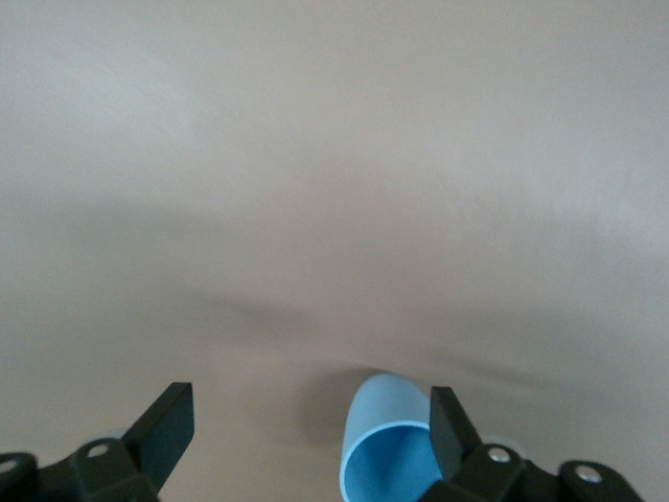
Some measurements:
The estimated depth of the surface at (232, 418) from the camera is 13.6 inches.
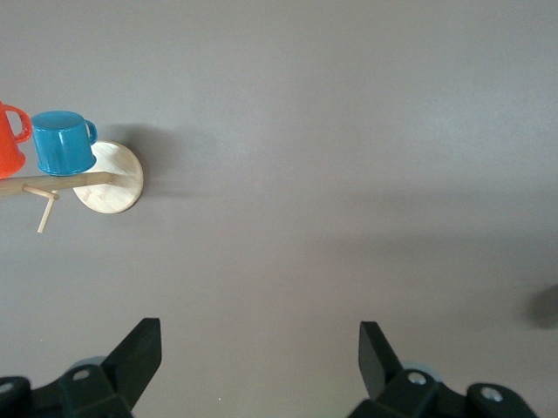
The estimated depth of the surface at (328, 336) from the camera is 25.3 inches.
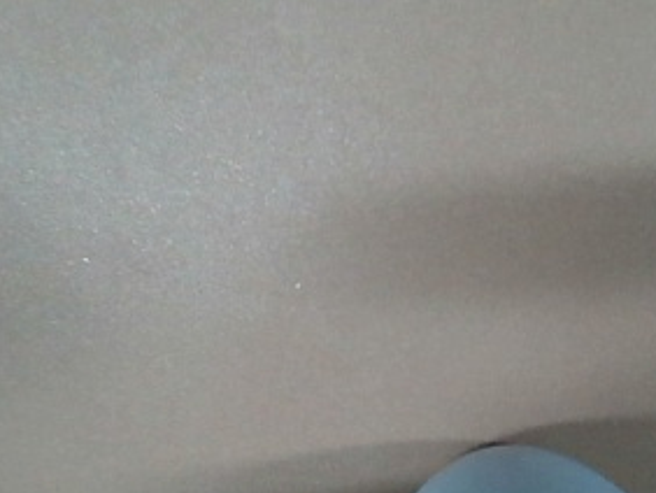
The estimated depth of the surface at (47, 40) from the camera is 9.7 inches.
